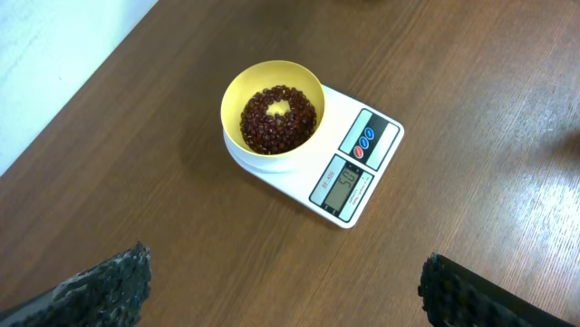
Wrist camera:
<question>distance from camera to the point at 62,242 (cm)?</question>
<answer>It's about 39.8 centimetres away.</answer>
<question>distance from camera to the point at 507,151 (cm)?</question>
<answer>It's about 36.7 centimetres away.</answer>
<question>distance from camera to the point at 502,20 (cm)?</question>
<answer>It's about 42.8 centimetres away.</answer>
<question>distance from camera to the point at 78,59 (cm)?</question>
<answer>It's about 45.8 centimetres away.</answer>
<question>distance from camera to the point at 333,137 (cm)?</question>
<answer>It's about 37.4 centimetres away.</answer>
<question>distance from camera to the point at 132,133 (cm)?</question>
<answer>It's about 44.1 centimetres away.</answer>
